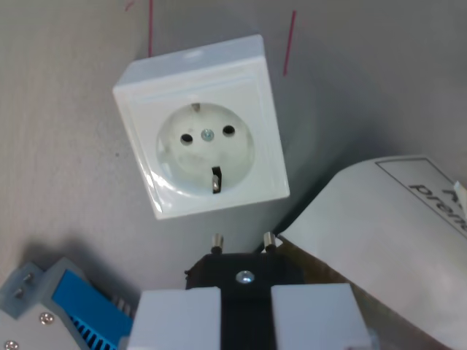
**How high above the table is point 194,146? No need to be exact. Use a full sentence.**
Measured up from the table, point 194,146 is at 0.03 m.

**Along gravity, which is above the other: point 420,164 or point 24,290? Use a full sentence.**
Of point 420,164 and point 24,290, point 420,164 is higher.

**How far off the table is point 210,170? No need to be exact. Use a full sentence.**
Measured up from the table, point 210,170 is at 0.04 m.

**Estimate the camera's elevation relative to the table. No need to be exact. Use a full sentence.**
The camera is 0.22 m above the table.

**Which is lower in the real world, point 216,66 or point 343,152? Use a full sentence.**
The one that's lower is point 343,152.

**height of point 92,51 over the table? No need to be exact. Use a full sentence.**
Measured up from the table, point 92,51 is at 0.00 m.

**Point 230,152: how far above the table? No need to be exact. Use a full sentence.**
Measured up from the table, point 230,152 is at 0.04 m.

